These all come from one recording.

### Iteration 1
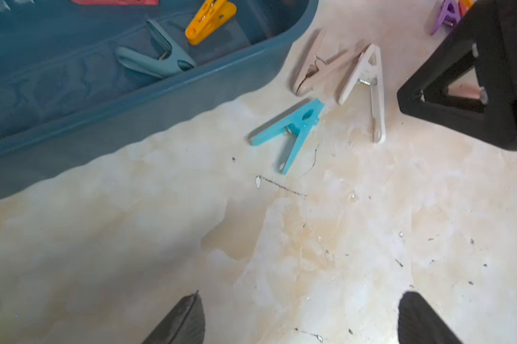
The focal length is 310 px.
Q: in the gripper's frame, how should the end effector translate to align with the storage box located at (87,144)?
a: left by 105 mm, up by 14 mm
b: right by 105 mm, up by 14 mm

a


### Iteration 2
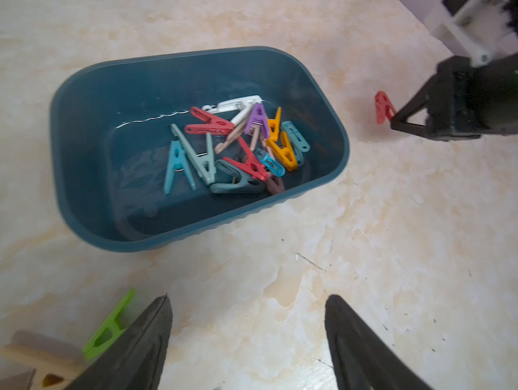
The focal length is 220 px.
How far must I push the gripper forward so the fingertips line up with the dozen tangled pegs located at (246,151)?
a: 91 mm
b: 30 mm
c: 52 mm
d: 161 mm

d

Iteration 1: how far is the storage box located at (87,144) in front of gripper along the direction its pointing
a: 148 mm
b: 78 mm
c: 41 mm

b


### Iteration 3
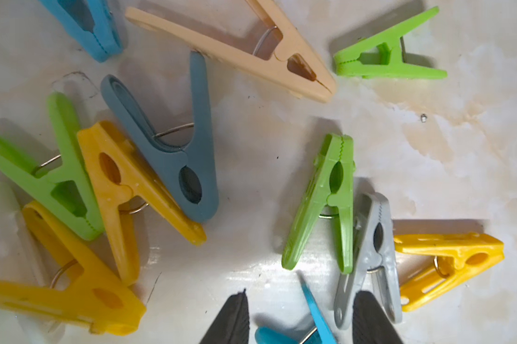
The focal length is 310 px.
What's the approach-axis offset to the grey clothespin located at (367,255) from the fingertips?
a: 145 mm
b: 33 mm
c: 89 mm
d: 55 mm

b


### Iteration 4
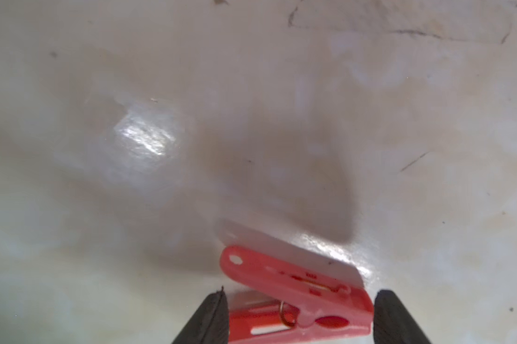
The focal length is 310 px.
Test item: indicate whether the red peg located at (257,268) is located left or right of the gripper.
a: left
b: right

a


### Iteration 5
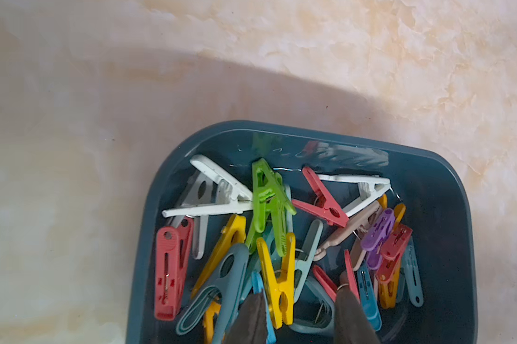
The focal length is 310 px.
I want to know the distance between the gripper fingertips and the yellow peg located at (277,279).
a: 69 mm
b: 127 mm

b

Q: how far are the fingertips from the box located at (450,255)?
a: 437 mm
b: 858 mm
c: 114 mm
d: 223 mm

d

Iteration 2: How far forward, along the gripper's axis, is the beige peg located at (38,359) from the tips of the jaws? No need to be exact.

21 mm

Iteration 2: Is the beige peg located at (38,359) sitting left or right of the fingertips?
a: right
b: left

b

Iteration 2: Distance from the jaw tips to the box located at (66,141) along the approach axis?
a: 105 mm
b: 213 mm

a

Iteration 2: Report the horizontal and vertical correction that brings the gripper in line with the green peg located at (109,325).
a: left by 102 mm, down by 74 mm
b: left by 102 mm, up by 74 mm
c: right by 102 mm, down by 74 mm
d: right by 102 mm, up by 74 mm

a

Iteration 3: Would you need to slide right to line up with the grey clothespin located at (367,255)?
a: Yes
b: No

a

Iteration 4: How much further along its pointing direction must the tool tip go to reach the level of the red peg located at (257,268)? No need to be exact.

9 mm

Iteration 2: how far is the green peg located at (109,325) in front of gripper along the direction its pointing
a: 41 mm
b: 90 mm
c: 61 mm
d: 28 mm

a

